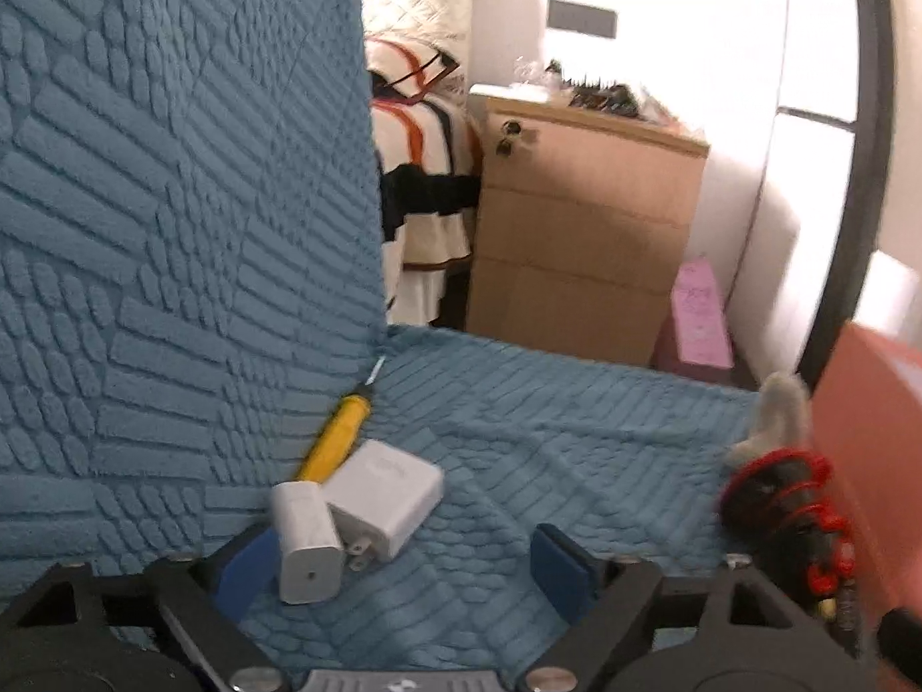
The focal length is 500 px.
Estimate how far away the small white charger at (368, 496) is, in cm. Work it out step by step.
Real size ~ 5.2 cm
Endpoints: (336, 470), (413, 532)
Size in pixels = sqrt((413 - 336)**2 + (532 - 470)**2) = 99 px
Depth = focal length * real size / size in pixels = 500 * 5.2 / 99 = 26.3 cm
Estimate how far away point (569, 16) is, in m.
0.897
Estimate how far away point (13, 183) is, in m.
0.090
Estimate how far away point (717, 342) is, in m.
1.038
